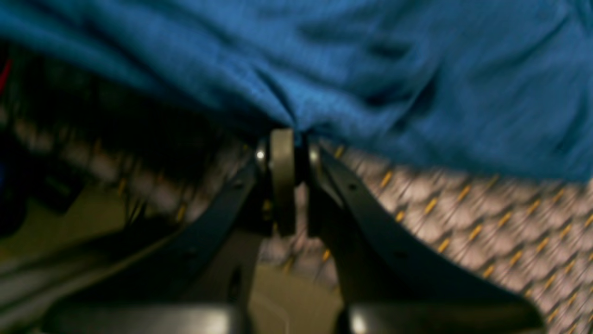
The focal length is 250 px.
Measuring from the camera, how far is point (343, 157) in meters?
0.169

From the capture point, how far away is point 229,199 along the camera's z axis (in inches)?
3.09

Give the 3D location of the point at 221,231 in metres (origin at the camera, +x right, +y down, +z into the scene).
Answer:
(-0.019, 0.016, 0.065)

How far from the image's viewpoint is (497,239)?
184mm

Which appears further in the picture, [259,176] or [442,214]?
[442,214]

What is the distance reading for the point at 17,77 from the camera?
14.7cm

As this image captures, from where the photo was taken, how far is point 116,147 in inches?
6.05

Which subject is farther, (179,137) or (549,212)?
(549,212)

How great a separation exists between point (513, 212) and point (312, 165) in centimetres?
18.5

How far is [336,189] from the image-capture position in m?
0.083

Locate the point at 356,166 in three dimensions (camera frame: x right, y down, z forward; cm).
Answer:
(4.0, -0.1, 17.1)

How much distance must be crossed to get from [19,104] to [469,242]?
11.98 inches

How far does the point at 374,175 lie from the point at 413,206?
0.118 feet

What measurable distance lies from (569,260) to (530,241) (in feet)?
0.127

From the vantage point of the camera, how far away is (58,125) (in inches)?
5.90

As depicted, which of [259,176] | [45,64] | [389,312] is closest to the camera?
[389,312]

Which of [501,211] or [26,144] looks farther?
[501,211]

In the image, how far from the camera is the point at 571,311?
0.621ft

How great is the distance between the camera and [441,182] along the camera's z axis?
0.181 meters

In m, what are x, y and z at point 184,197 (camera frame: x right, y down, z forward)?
(-0.070, 0.018, 0.158)

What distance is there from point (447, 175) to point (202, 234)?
0.177 meters

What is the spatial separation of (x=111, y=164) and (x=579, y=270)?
13.52 inches

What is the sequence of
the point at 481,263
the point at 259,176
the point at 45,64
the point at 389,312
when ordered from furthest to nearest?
1. the point at 481,263
2. the point at 45,64
3. the point at 259,176
4. the point at 389,312
